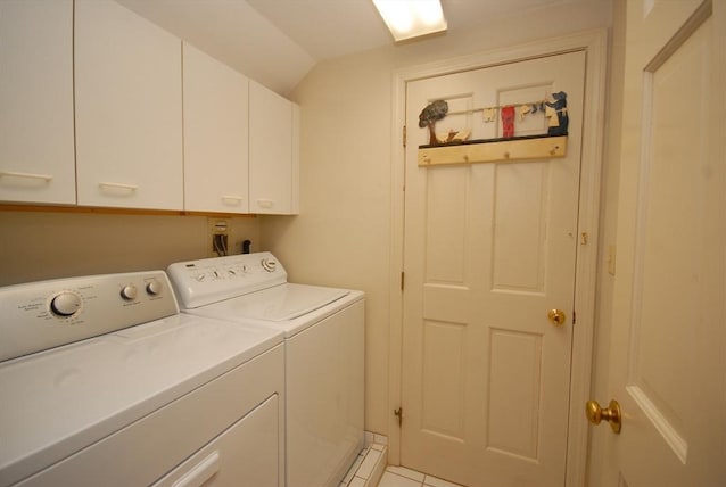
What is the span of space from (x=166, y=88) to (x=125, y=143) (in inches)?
11.1

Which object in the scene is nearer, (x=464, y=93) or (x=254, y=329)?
(x=254, y=329)

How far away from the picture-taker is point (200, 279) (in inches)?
55.0

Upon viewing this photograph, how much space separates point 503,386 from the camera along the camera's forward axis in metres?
1.52

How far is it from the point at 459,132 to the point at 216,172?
119cm

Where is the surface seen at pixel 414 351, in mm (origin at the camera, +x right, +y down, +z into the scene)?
(293, 608, 1699)

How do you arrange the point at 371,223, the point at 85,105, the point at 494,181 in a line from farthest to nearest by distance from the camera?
1. the point at 371,223
2. the point at 494,181
3. the point at 85,105

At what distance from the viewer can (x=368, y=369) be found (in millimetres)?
1810

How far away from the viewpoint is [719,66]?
1.31ft

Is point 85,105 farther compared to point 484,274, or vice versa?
point 484,274

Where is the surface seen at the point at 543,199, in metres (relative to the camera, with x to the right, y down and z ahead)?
(0.85, -0.21, 1.42)

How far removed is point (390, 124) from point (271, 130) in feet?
2.19

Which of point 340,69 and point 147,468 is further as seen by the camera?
point 340,69

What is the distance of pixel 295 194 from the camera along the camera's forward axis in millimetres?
1906

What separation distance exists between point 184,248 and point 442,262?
1385 mm

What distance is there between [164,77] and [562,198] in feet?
5.70

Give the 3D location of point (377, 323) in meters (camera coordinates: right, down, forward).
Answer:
(0.08, 0.47, 1.78)

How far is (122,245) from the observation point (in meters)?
1.34

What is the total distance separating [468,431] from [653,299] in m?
1.36

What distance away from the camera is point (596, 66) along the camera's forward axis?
4.23 ft

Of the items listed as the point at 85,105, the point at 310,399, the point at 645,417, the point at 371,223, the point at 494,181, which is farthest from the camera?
the point at 371,223

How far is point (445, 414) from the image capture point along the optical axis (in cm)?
165

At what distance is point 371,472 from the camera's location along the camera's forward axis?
1.57m
